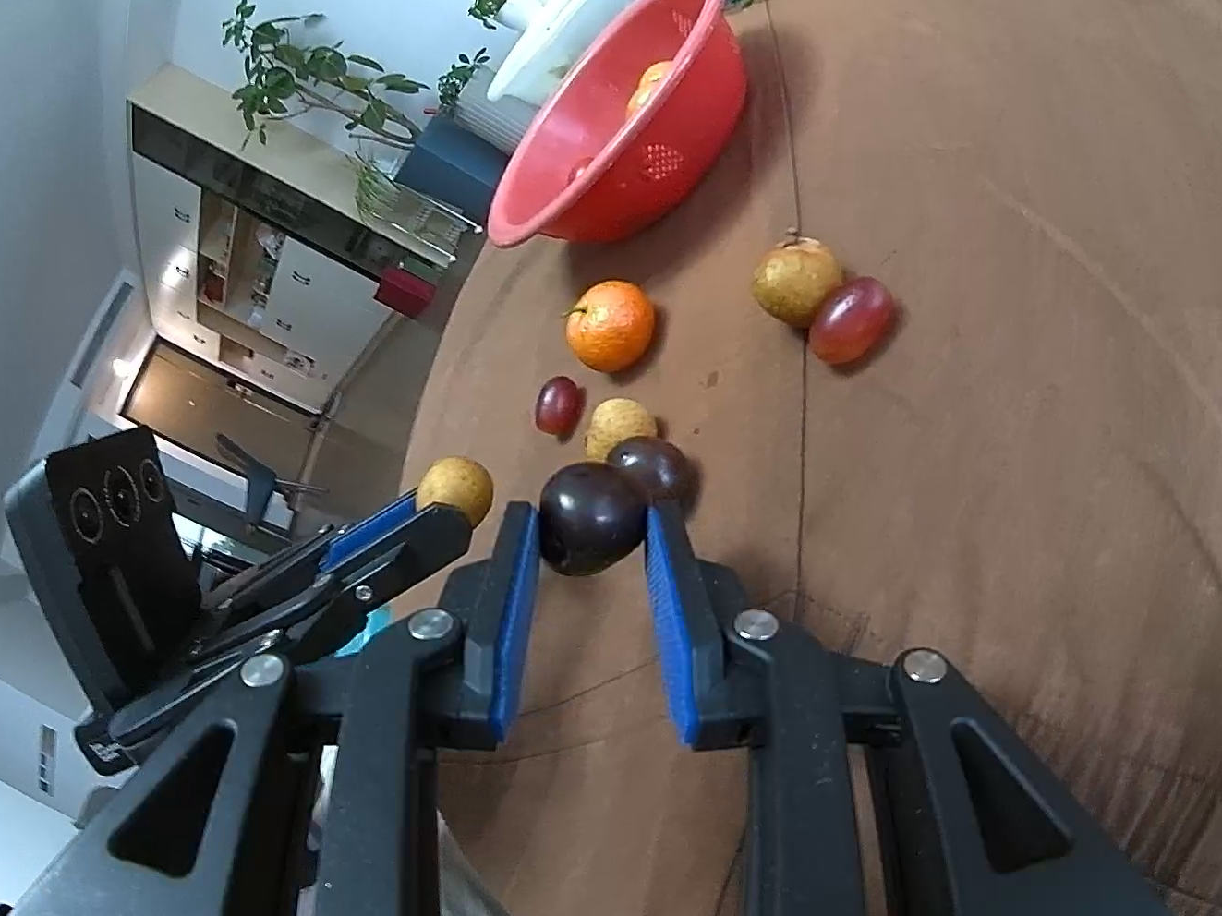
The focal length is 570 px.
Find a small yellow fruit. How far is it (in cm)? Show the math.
Pixel: (456, 482)
Edge pixels: (423, 477), (492, 500)
Size in pixels = sqrt((492 - 423)^2 + (500 - 477)^2) = 73 px
True size: about 2.4 cm
Depth = focal length * true size / size in pixels = 570 * 2.4 / 73 = 18.7 cm
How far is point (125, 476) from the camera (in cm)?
16.6
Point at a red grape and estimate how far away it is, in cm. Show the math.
Pixel: (559, 403)
Edge pixels: (549, 434), (568, 377)
Size in pixels = sqrt((568 - 549)^2 + (434 - 377)^2) = 60 px
True size: about 2.7 cm
Depth = focal length * true size / size in pixels = 570 * 2.7 / 60 = 25.6 cm
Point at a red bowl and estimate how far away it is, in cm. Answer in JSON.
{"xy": [589, 174], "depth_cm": 20.6}
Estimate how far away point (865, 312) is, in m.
0.13
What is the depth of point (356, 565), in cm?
15.4
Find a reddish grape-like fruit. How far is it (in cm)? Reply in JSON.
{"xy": [856, 315], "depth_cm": 13.1}
